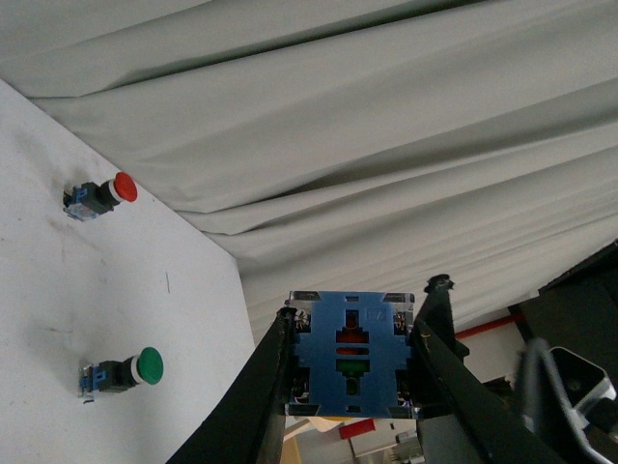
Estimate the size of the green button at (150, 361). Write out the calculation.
Physical span ~ 3.6 cm
Opposite edges: (150, 347), (150, 384)
Apparent span = 384 - 347 = 37 px
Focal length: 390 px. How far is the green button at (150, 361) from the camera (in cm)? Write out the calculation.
Depth = focal length * physical span / apparent span = 390 * 3.6 / 37 = 37.9 cm
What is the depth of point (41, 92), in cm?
43.5
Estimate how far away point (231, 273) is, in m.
0.954
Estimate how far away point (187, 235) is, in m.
0.764
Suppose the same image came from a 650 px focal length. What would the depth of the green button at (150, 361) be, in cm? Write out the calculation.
Depth = focal length * physical span / apparent span = 650 * 3.6 / 37 = 63.2 cm
